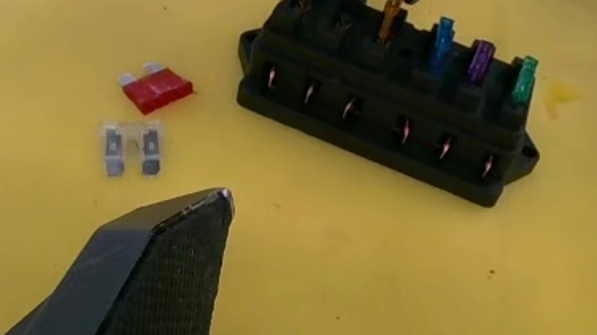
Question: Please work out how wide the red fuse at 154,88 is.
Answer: 1.7 cm

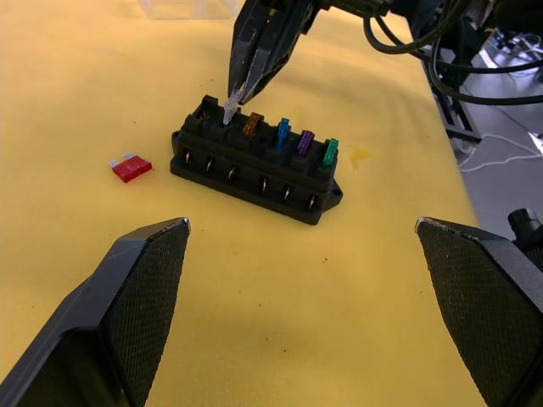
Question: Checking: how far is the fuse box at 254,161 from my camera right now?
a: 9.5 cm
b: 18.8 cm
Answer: b

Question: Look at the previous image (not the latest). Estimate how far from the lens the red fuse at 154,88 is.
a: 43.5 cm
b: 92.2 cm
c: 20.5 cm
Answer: c

